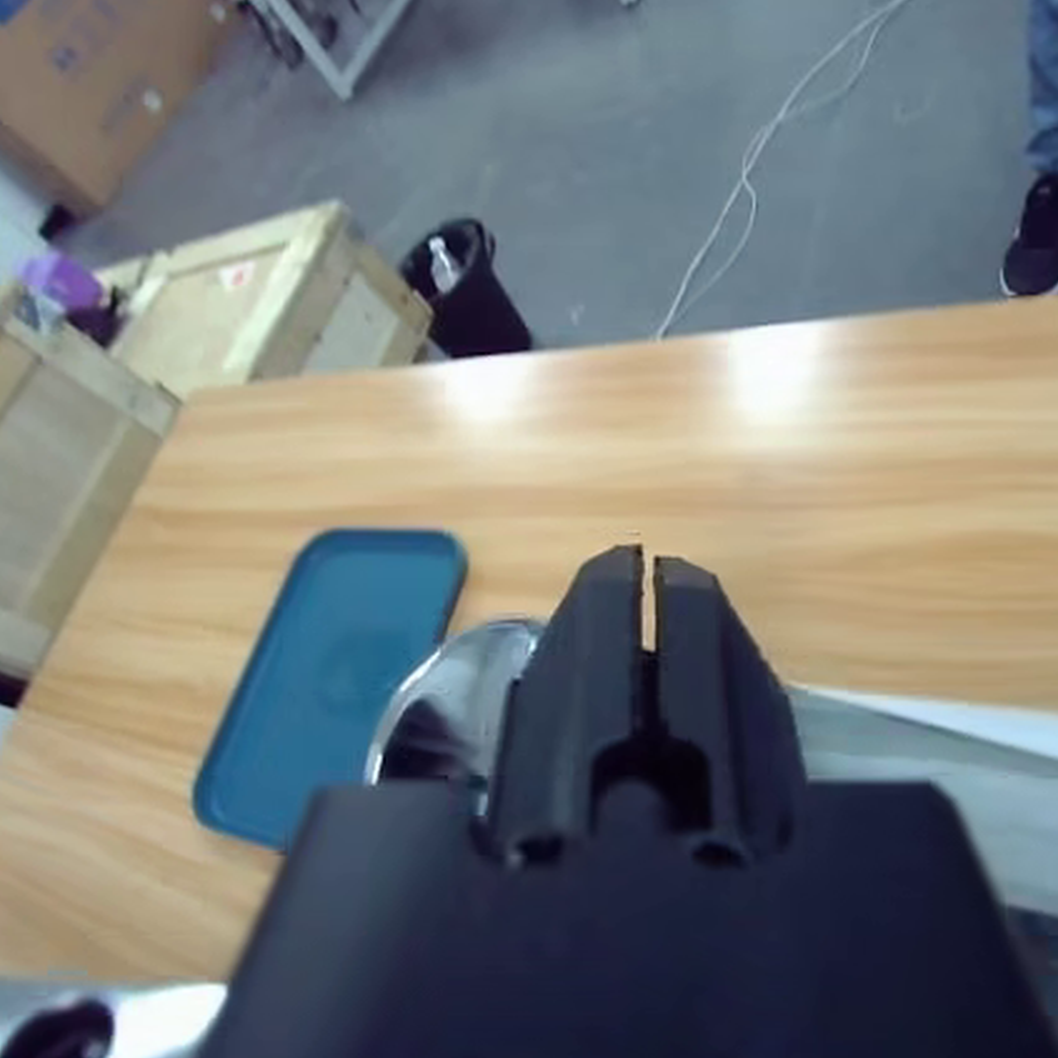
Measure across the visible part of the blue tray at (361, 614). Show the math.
Real size ≈ 23.5 cm
Opposite edges: (255, 841), (399, 530)
Size in pixels = √((399 − 255)² + (841 − 530)²) = 343 px
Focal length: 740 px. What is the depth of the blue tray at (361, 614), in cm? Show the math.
Distance = focal length × real size ÷ size in pixels = 740 × 23.5 ÷ 343 = 50.7 cm
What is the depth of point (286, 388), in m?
0.715
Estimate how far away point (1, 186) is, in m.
3.315
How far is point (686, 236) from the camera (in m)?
1.731
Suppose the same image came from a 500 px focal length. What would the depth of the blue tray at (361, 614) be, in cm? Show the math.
Distance = focal length × real size ÷ size in pixels = 500 × 23.5 ÷ 343 = 34.3 cm
